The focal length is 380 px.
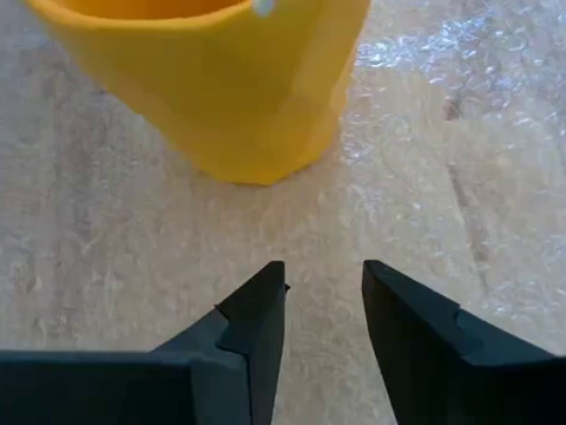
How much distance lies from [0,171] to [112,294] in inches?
3.33

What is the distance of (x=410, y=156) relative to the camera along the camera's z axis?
0.537ft

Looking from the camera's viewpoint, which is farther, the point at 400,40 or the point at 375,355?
the point at 400,40

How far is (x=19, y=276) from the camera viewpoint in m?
0.161

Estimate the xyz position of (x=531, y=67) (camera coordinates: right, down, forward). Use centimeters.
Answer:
(11.3, -6.5, 17.3)

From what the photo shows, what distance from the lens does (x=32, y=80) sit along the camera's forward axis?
7.50 inches

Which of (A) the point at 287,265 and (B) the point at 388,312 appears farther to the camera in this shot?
(A) the point at 287,265

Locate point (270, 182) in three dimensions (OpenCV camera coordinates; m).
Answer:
(-0.005, -0.013, 0.160)

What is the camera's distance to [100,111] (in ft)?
0.596

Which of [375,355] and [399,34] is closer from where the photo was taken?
[375,355]

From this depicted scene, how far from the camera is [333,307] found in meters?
0.148

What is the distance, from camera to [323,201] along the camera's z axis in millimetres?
160

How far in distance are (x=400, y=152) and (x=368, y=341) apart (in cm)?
10.2

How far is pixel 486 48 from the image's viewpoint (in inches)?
6.98

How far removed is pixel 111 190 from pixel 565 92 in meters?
0.206

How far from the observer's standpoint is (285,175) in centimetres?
16.0
